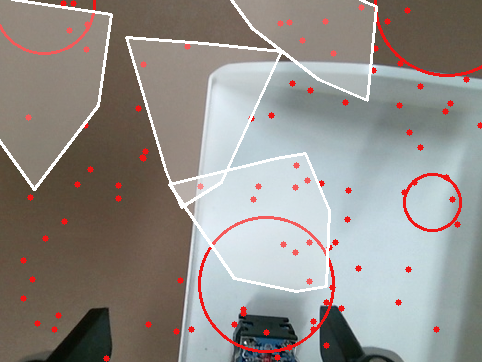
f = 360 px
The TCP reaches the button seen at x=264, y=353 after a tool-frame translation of 2.6 cm right, 4.4 cm down and 3.8 cm forward.
